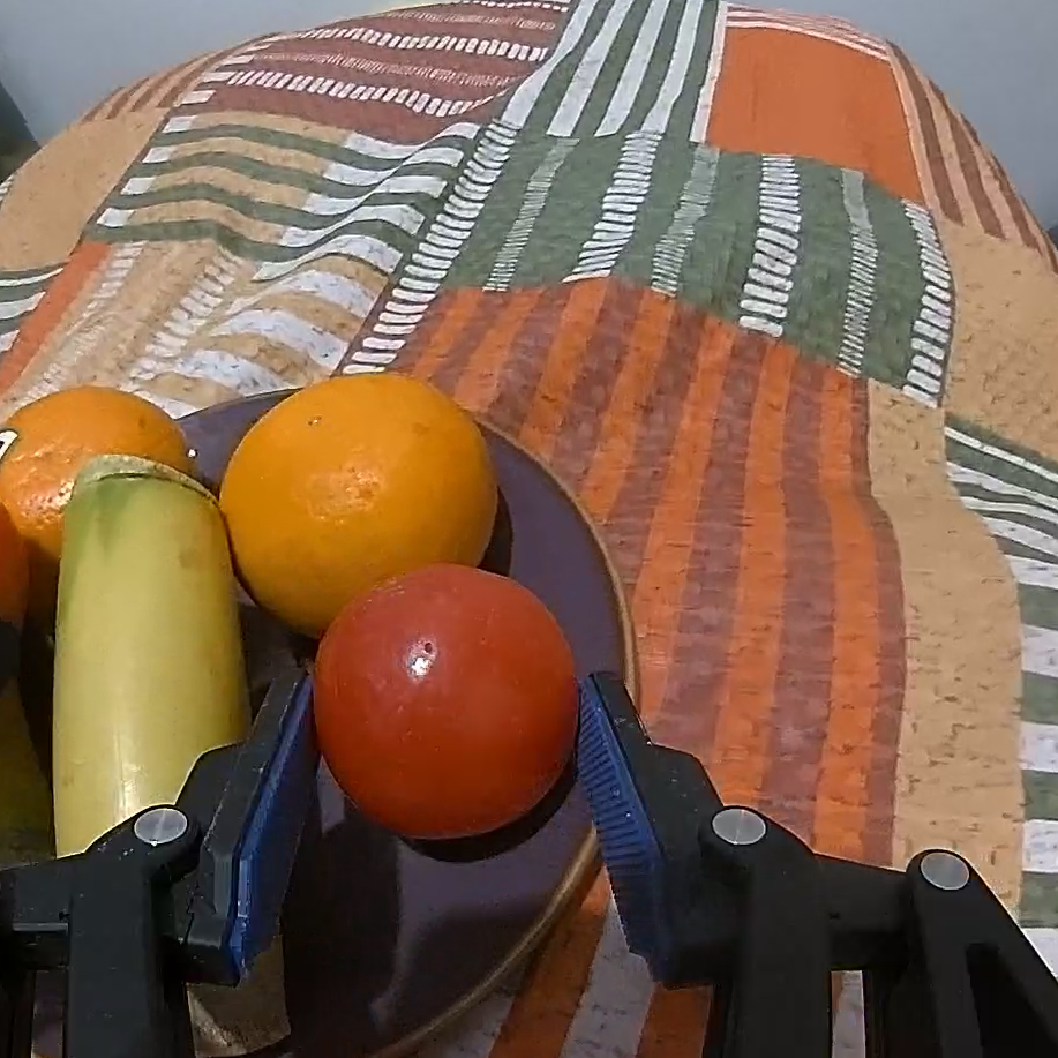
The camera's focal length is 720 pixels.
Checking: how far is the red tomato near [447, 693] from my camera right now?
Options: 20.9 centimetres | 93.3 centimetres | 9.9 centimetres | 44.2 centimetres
9.9 centimetres
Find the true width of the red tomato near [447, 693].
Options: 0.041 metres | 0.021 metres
0.041 metres
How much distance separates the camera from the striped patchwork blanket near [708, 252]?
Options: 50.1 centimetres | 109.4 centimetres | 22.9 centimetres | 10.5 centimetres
22.9 centimetres
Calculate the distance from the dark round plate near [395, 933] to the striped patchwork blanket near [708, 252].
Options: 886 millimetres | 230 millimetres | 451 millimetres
230 millimetres
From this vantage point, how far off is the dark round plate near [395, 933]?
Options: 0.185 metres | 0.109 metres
0.109 metres
